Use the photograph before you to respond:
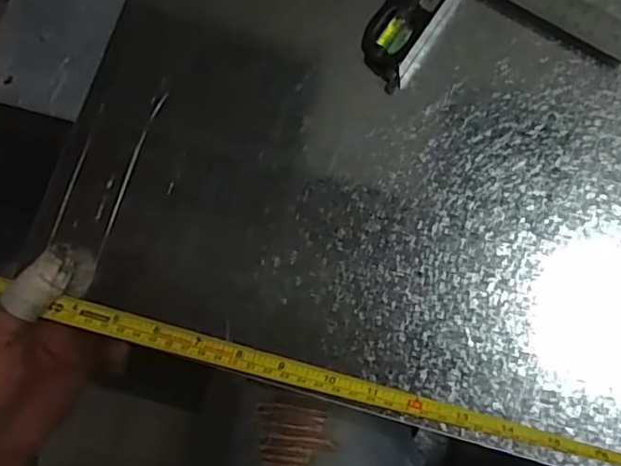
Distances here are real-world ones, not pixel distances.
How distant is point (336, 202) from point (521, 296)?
122 mm

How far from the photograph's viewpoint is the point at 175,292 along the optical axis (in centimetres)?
35.7

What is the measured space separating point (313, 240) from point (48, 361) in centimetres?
17.4

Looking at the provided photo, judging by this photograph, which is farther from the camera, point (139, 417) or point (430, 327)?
point (139, 417)

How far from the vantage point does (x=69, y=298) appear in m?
0.368

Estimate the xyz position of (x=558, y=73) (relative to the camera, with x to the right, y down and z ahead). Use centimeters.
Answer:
(15.4, -10.0, 33.3)

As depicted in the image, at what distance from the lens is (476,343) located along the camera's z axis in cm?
31.4

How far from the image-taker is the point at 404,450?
1.530 feet

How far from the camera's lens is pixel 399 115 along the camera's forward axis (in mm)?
348

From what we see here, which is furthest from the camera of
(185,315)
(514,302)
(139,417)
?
(139,417)

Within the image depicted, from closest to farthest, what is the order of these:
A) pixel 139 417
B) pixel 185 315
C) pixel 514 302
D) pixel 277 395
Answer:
pixel 514 302
pixel 185 315
pixel 277 395
pixel 139 417

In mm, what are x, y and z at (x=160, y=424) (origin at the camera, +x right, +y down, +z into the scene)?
(-253, 337, 1080)

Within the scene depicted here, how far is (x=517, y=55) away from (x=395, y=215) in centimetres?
12.8

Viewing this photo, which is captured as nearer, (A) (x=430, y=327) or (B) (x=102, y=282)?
(A) (x=430, y=327)

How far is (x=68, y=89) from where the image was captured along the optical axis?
1.279 ft

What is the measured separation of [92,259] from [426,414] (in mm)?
219

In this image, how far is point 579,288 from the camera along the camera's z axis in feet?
1.012

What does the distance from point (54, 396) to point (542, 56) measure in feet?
1.207

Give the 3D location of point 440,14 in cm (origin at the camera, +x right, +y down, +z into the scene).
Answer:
(8.3, -13.9, 35.2)

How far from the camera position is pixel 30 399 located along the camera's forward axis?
373 mm

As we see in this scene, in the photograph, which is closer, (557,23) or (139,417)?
(557,23)

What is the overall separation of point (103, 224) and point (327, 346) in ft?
0.507

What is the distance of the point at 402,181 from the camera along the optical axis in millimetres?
340
